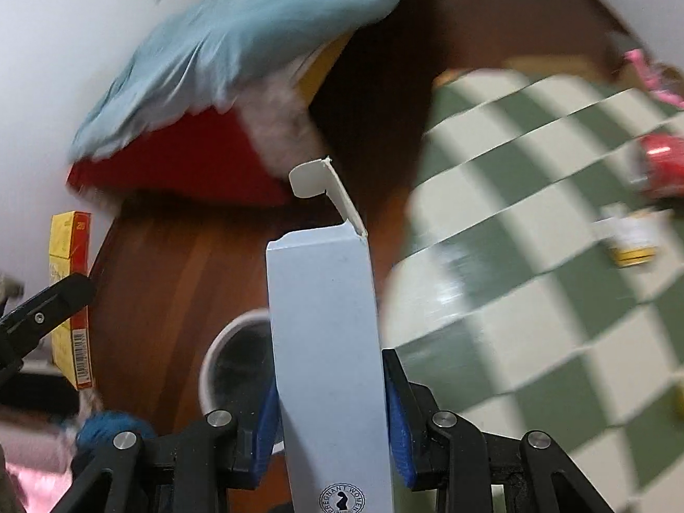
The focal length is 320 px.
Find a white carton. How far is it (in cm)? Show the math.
Location: (328, 380)
Edge pixels: (274, 353), (379, 342)
Size in pixels = sqrt((379 - 274)**2 + (353 - 342)**2) = 106 px
Physical size ~ 3.3 cm
Distance from the camera = focal length * physical size / size in pixels = 320 * 3.3 / 106 = 10.0 cm
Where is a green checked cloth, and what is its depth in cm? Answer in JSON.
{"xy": [568, 286], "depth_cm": 21.8}
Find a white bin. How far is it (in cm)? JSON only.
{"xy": [235, 359], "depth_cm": 59.5}
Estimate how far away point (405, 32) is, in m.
1.26
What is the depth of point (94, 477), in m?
0.05
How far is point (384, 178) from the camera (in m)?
0.91
